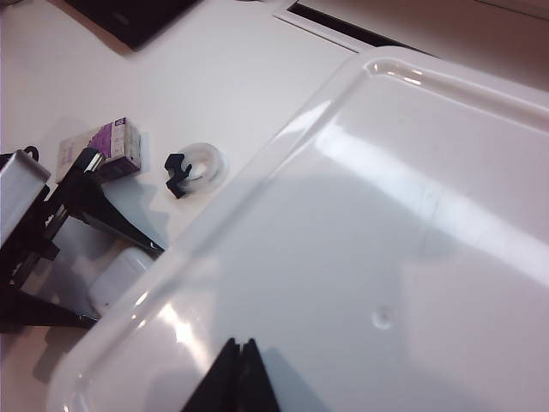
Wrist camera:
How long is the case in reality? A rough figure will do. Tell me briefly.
Maybe 5 cm.
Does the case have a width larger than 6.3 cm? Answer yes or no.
No.
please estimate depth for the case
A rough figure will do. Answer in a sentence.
That's 31 cm.
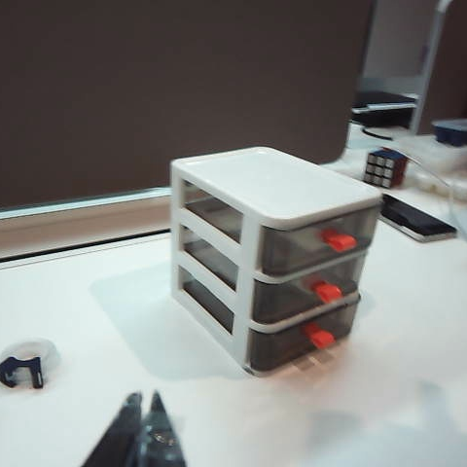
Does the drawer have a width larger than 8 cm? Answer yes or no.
Yes.
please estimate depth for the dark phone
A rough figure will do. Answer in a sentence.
That's 70 cm.
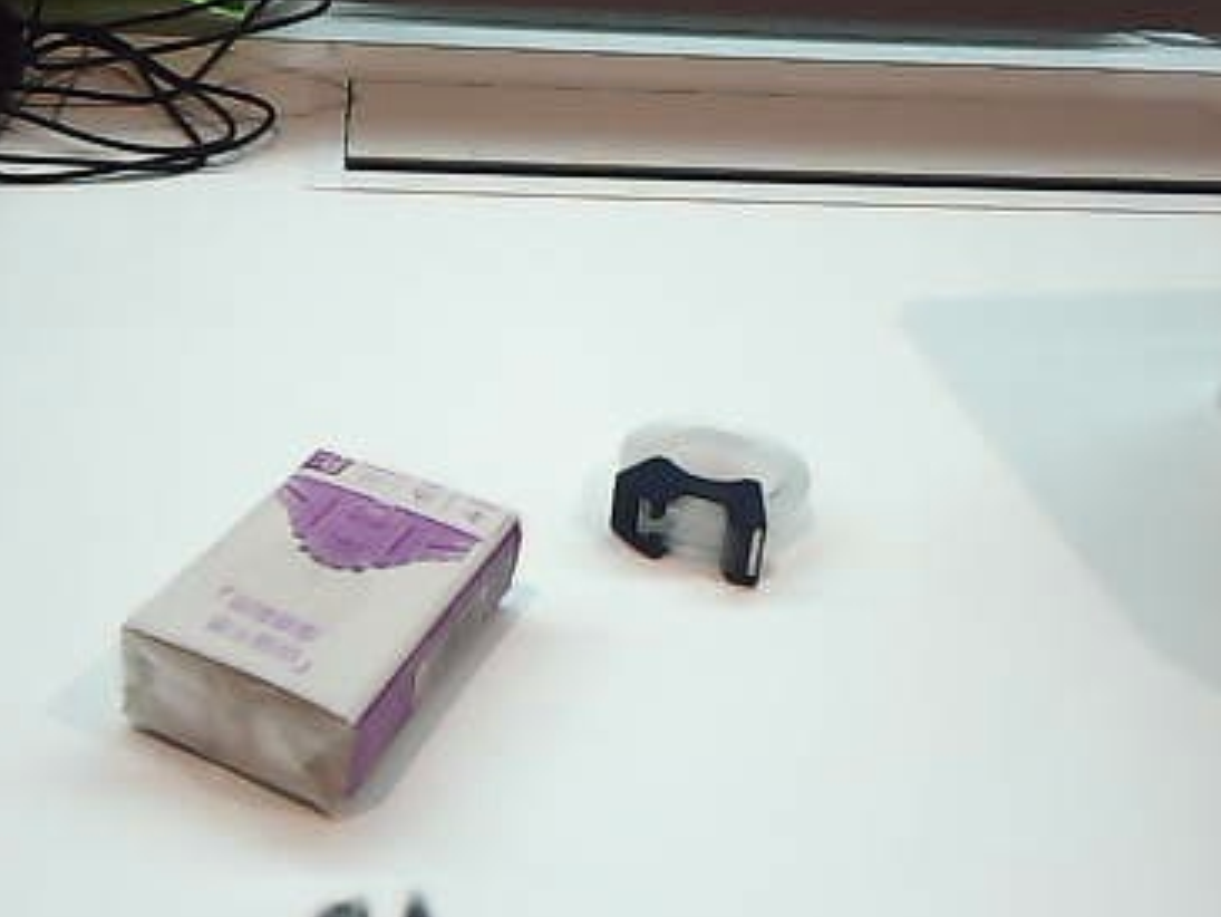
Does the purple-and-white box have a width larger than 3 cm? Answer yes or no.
Yes.
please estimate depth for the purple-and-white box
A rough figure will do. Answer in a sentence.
That's 30 cm.
